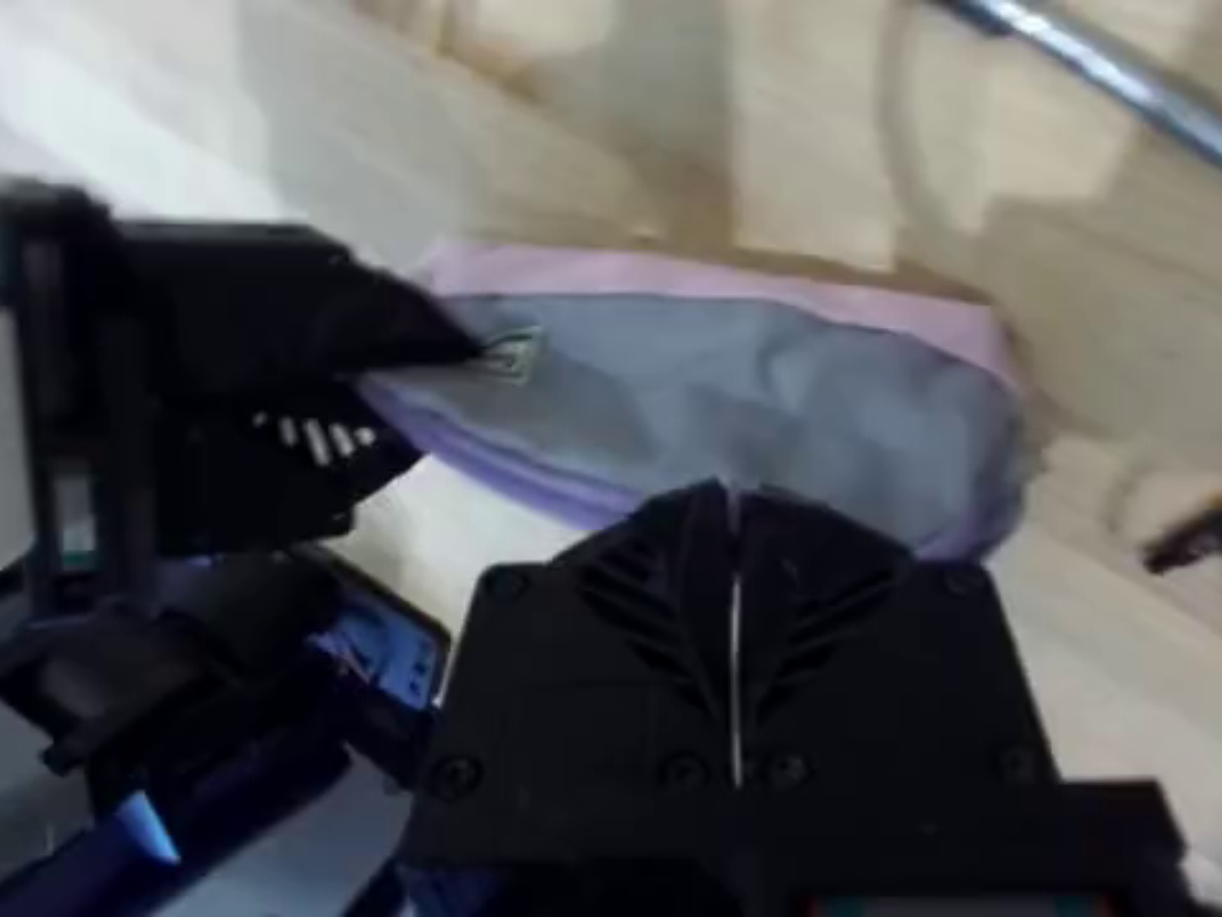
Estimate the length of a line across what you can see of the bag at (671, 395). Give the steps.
True span ≈ 18.8 cm
Opposite edges: (376, 371), (1028, 424)
Apparent span = √((1028 − 376)² + (424 − 371)²) = 654 px
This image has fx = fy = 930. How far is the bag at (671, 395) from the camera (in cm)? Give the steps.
Distance from the camera = focal length × true span ÷ apparent span = 930 × 18.8 ÷ 654 = 26.7 cm
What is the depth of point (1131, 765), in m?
0.343
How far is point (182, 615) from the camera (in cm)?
44.2
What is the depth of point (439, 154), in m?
0.337
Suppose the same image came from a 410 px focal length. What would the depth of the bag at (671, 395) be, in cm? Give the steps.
Distance from the camera = focal length × true span ÷ apparent span = 410 × 18.8 ÷ 654 = 11.8 cm
